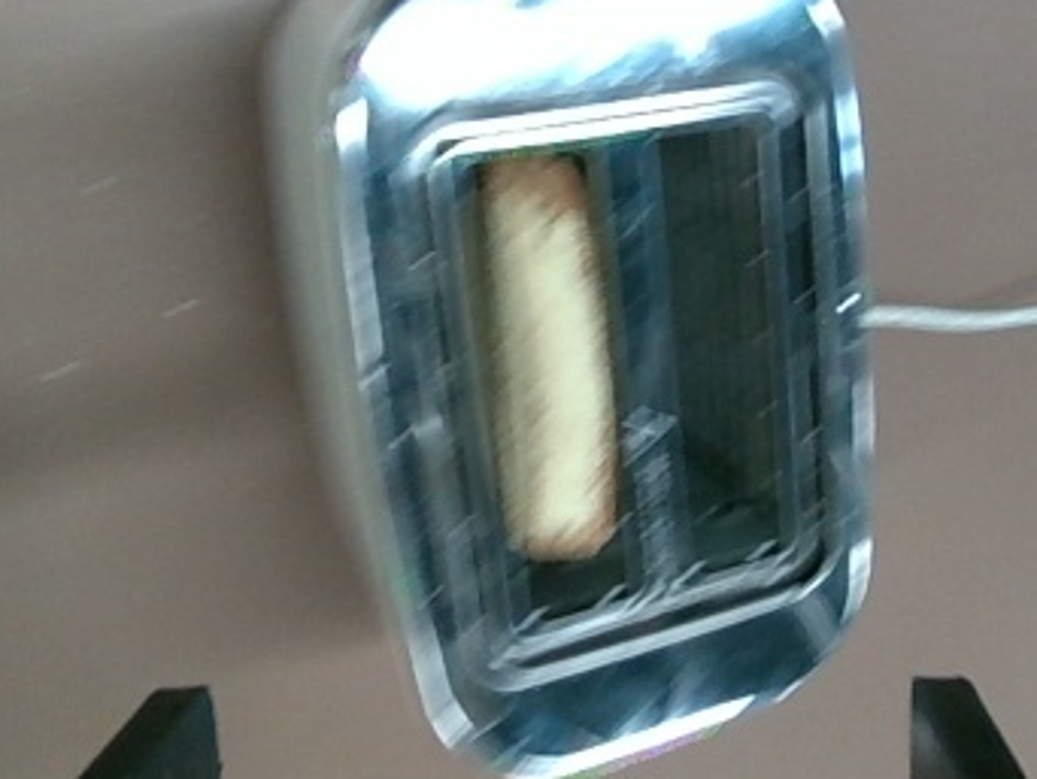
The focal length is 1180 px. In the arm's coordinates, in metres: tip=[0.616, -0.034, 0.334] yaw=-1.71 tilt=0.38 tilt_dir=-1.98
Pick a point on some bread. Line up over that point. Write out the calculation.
Bread: pixel (553, 401)
Going straight down, the gripper lands at: (379, 384)
Gap right in the picture ~ 0.049 m
Gap up in the picture ~ -0.012 m
Picture right, in the arm's axes = (cos(yaw), sin(yaw)) = (cos(-1.71), sin(-1.71)) = (-0.139, -0.990)
Picture up, in the arm's axes = (-sin(yaw), cos(yaw)) = (0.990, -0.139)
Move = gap right * picture right + gap up * picture up = 0.049 * (-0.139, -0.990) + (-0.012) * (0.990, -0.139) = (-0.019, -0.047) m
Goal = tip + move = (0.616, -0.034) + (-0.019, -0.047) = (0.597, -0.081) m
Distance to move = sqrt((-0.019)**2 + (-0.047)**2) = 0.051 m
Lined up already (within 0.02 m)? 0.051 >= 0.02, so no
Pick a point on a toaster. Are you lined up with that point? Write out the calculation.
Toaster: pixel (565, 150)
Going straight down, the gripper lands at: (379, 384)
Gap right in the picture ~ 0.052 m
Gap up in the picture ~ 0.060 m
Picture right, in the arm's axes = (cos(yaw), sin(yaw)) = (cos(-1.71), sin(-1.71)) = (-0.139, -0.990)
Picture up, in the arm's axes = (-sin(yaw), cos(yaw)) = (0.990, -0.139)
Move = gap right * picture right + gap up * picture up = 0.052 * (-0.139, -0.990) + 0.060 * (0.990, -0.139) = (0.052, -0.060) m
Goal = tip + move = (0.616, -0.034) + (0.052, -0.060) = (0.668, -0.094) m
Distance to move = sqrt(0.052**2 + (-0.060)**2) = 0.079 m
Lined up (within 0.02 m)? 0.079 >= 0.02, so no
